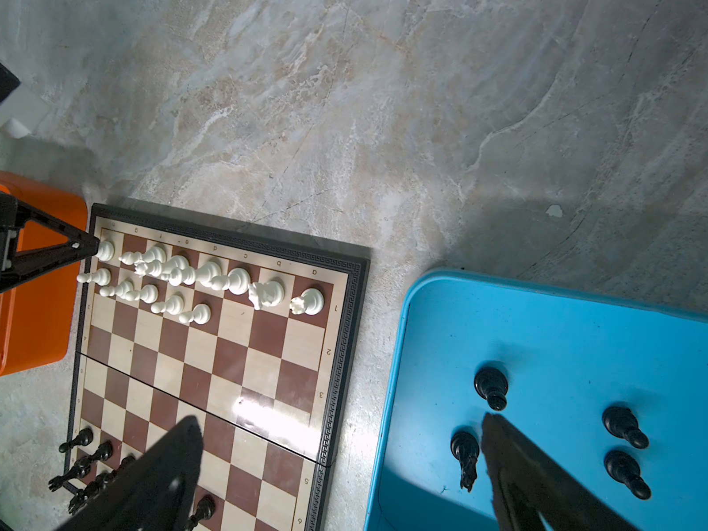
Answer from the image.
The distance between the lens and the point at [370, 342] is 8.9in.
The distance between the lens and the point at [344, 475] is 9.2in.
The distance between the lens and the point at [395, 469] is 8.6in.
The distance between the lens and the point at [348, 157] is 9.0in.
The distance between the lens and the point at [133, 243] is 10.8in.
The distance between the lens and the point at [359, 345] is 9.0in.
